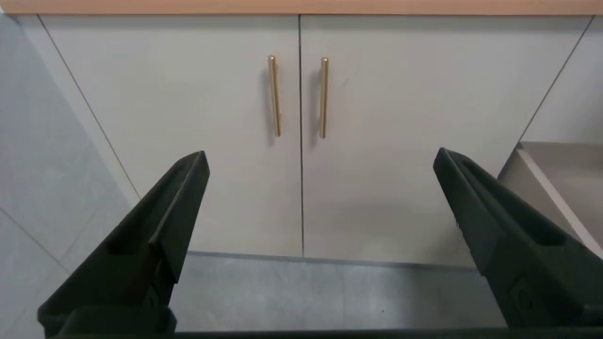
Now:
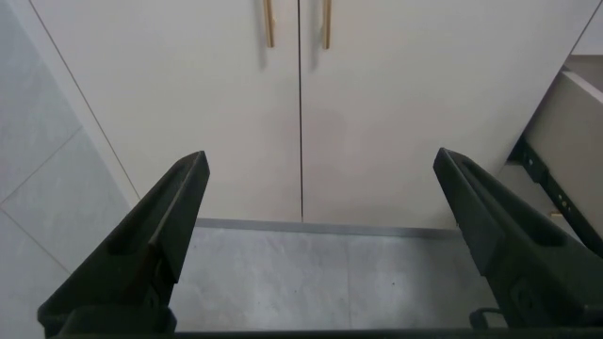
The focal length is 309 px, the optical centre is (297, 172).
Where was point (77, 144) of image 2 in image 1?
[113, 198]
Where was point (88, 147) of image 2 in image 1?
[121, 199]
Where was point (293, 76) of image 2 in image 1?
[296, 152]
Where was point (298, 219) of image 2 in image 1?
[299, 254]
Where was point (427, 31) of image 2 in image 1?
[405, 124]
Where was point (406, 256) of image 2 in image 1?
[395, 286]
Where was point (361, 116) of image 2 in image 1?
[353, 180]
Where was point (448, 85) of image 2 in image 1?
[424, 160]
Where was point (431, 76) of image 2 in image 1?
[410, 154]
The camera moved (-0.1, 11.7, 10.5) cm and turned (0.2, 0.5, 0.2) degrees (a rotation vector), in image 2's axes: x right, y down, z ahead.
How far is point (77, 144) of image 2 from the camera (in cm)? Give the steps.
In image 1: (113, 198)
Lens distortion: small
Corrected for the turn = (113, 198) rotated by (-0.2, -0.5, -0.2) degrees = (109, 200)
Shift in y = 200 - 144 = 56 px
Pixels from centre = 200 - 172 = 28 px
Depth = (focal length * move down - pixels from centre * move ahead) / shift = (309 * 11.7 - 28 * 10.5) / 56 = (3615.3 - 294) / 56 = 3321.3 / 56 = 59.3 cm
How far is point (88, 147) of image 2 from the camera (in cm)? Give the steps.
In image 1: (121, 199)
Lens distortion: small
Corrected for the turn = (121, 199) rotated by (-0.2, -0.5, -0.2) degrees = (117, 201)
Shift in y = 201 - 147 = 54 px
Pixels from centre = 201 - 172 = 29 px
Depth = (focal length * move down - pixels from centre * move ahead) / shift = (309 * 11.7 - 29 * 10.5) / 54 = (3615.3 - 304.5) / 54 = 3310.8 / 54 = 61.3 cm
